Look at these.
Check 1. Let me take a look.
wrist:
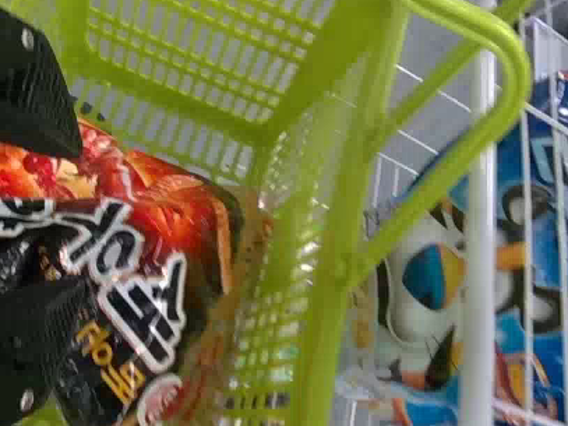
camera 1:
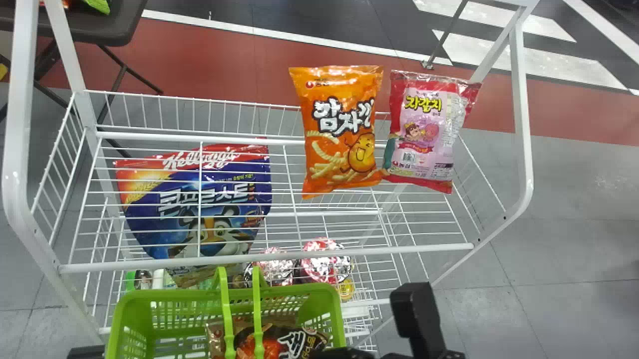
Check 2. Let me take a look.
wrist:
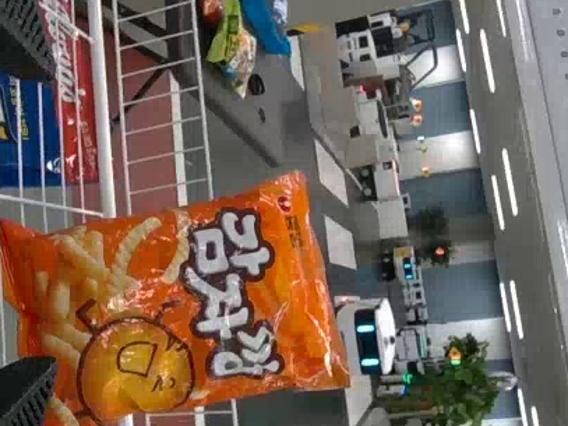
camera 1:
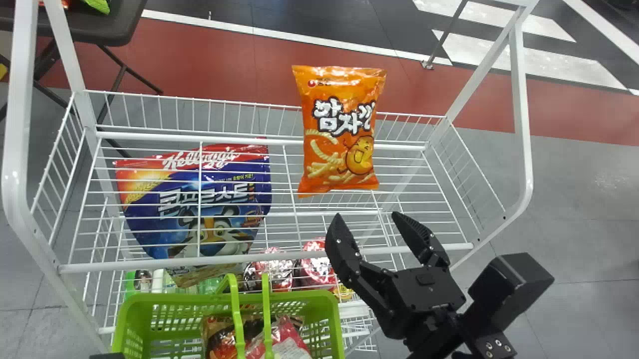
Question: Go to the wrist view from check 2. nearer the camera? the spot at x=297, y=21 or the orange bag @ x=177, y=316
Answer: the orange bag @ x=177, y=316

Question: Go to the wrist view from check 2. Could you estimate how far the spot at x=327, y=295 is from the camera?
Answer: 0.427 m

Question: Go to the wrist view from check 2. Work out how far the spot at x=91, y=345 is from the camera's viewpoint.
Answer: 0.336 m

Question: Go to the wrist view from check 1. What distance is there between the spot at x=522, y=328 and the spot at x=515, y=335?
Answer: 0.007 m

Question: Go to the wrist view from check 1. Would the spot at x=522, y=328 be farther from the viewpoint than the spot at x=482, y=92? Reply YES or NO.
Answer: YES

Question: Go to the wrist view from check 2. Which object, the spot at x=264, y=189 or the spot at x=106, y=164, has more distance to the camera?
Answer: the spot at x=106, y=164

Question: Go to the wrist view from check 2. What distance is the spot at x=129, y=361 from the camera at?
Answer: 0.344 m

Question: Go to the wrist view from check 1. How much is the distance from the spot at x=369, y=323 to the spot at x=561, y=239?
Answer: 0.161 m

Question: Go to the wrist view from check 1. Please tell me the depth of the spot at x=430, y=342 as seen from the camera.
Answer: 0.413 m

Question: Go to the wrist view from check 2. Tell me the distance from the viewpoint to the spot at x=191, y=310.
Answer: 0.363 m

